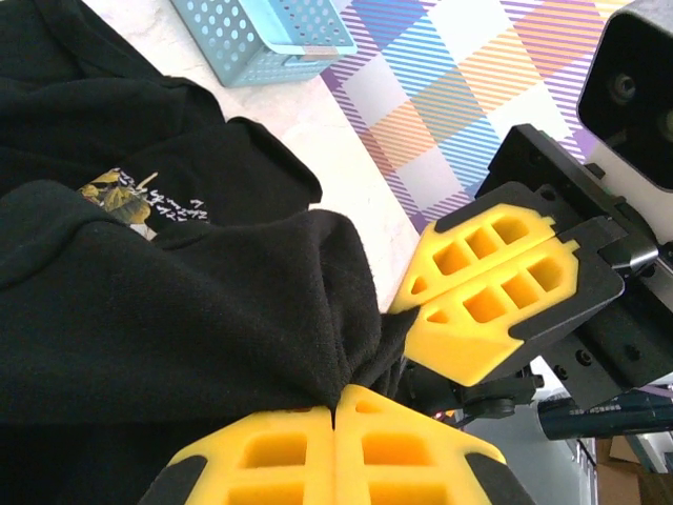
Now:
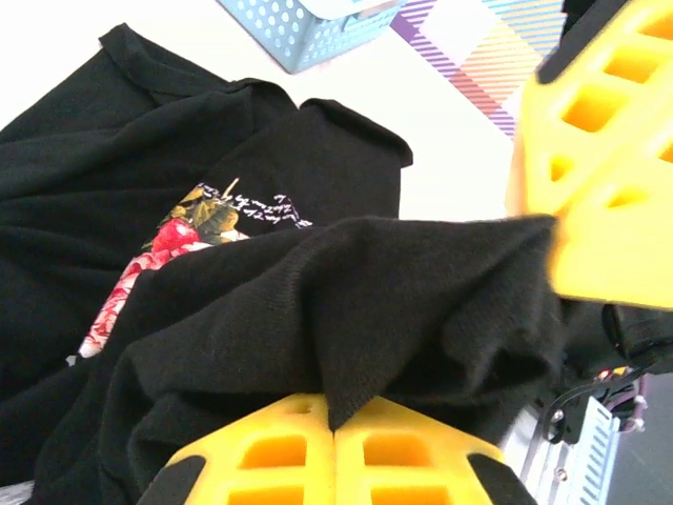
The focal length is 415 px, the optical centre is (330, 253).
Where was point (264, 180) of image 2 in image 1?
[182, 182]
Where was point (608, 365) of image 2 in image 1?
[441, 408]
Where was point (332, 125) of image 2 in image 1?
[256, 147]
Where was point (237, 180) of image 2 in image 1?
[155, 174]
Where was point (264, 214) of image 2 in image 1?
[177, 215]
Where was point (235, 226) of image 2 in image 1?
[145, 221]
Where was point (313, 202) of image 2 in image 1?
[227, 215]
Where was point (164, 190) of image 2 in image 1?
[74, 165]
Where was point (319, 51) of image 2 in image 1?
[256, 75]
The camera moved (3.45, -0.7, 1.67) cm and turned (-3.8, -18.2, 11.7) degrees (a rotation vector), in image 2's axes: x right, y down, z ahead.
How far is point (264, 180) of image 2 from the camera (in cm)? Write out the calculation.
Same point in image 1: (182, 182)
Lens distortion: small
With the camera's turn undone = (182, 182) rotated by (3.8, 18.2, -11.7) degrees = (305, 176)
Disparity in x = 305 - 264 = 41 px
Pixels from centre = 305 - 330 = -25 px
Depth = (focal length * move right - pixels from centre * move ahead) / disparity = (415 * 3.45 - (-25) * 1.67) / 41 = (1431.75 - (-41.75)) / 41 = 1473.5 / 41 = 35.9 cm
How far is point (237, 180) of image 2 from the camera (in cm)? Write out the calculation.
Same point in image 1: (155, 174)
Lens distortion: small
With the camera's turn undone = (155, 174) rotated by (3.8, 18.2, -11.7) degrees = (280, 175)
Disparity in x = 280 - 237 = 43 px
Pixels from centre = 280 - 330 = -50 px
Depth = (focal length * move right - pixels from centre * move ahead) / disparity = (415 * 3.45 - (-50) * 1.67) / 43 = (1431.75 - (-83.5)) / 43 = 1515.25 / 43 = 35.2 cm
